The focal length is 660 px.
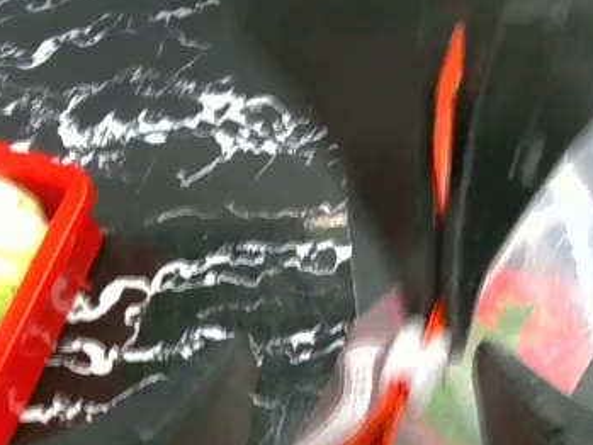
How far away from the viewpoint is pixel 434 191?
0.112m

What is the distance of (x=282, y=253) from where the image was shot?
48.5 centimetres

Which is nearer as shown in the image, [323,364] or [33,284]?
[33,284]

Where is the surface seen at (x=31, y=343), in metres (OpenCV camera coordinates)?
(-0.170, 0.079, 0.443)

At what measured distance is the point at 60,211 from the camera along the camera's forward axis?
427 millimetres

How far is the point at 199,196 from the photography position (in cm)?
50.9

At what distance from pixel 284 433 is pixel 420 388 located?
1.025 ft

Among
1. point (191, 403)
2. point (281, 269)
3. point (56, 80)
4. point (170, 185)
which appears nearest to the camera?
point (191, 403)

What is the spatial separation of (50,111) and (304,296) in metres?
0.256

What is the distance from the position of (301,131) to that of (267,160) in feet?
0.117

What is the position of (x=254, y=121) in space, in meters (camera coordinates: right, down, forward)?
(-0.032, -0.078, 0.530)

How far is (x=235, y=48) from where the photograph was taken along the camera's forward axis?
0.560m

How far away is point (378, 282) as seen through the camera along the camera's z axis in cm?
46.9

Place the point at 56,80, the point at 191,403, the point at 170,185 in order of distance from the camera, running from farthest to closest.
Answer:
1. the point at 56,80
2. the point at 170,185
3. the point at 191,403

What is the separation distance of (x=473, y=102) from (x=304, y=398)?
1.236ft

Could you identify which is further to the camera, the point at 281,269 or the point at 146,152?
the point at 146,152

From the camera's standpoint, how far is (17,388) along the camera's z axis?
0.448m

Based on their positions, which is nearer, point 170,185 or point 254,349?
point 254,349

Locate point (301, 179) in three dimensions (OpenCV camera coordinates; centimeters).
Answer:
(0.5, -3.2, 50.7)

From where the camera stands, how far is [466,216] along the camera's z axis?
11.4 centimetres

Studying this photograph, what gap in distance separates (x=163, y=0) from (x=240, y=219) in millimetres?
215

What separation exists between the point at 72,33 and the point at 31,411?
30.8 cm

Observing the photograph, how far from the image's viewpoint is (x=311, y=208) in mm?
496
